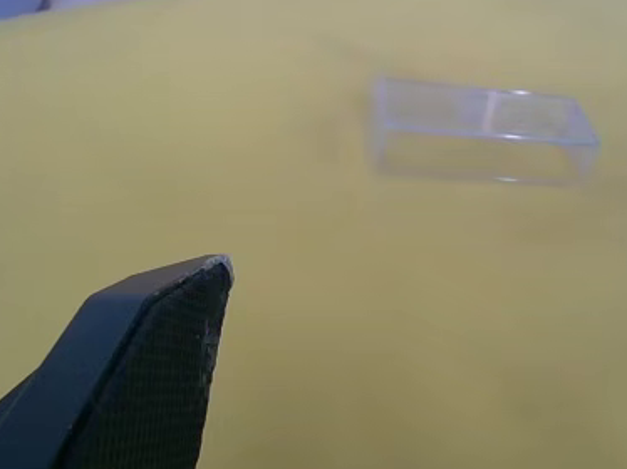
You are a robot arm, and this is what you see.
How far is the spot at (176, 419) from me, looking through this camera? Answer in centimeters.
8.0 cm
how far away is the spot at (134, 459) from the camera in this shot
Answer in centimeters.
6.9 cm
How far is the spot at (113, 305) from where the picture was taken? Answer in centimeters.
7.5 cm
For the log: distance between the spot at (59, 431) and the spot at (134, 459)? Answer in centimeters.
1.2 cm
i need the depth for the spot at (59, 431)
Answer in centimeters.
6.0 cm
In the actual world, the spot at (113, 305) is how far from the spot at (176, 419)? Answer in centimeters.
1.6 cm
